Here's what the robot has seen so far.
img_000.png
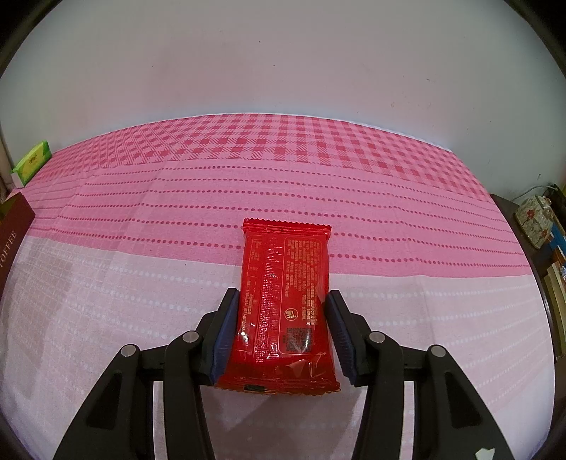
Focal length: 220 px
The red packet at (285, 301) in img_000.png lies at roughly 11.2 cm from the camera.
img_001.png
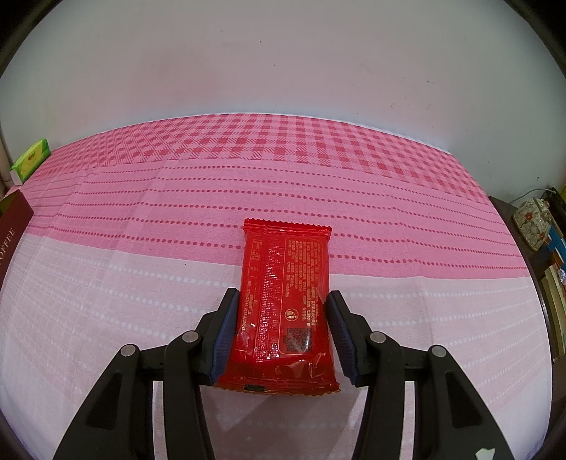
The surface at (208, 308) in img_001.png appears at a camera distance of 12.2 cm.
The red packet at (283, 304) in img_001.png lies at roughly 11.1 cm from the camera.
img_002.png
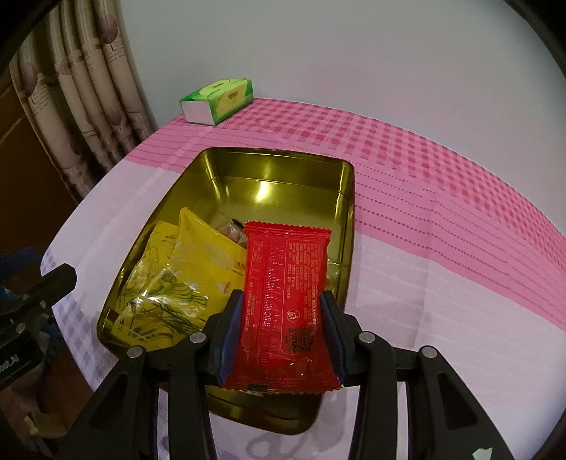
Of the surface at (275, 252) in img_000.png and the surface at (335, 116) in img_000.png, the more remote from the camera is the surface at (335, 116) in img_000.png.
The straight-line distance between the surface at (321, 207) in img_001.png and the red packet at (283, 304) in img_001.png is 10.2 cm.
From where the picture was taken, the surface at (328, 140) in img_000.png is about 26.6 cm away.
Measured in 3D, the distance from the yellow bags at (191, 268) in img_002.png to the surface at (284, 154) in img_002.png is 16.1 cm.
